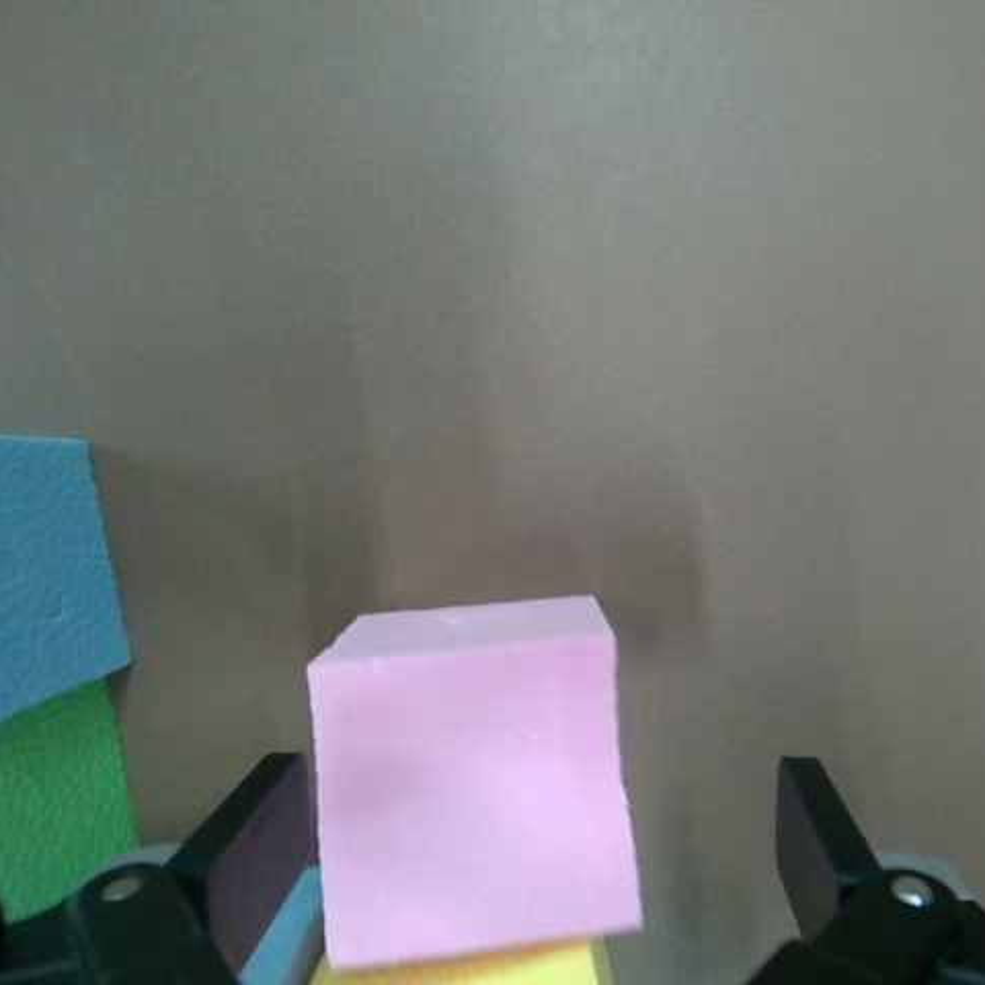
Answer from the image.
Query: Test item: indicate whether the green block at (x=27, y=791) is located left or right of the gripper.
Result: left
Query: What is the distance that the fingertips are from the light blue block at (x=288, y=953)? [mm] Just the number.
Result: 66
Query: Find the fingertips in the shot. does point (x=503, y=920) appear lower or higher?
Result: lower
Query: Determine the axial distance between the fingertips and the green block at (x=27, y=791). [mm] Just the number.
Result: 6
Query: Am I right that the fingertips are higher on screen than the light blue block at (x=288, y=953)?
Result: yes
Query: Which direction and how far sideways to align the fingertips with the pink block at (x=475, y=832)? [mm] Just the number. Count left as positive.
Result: 13
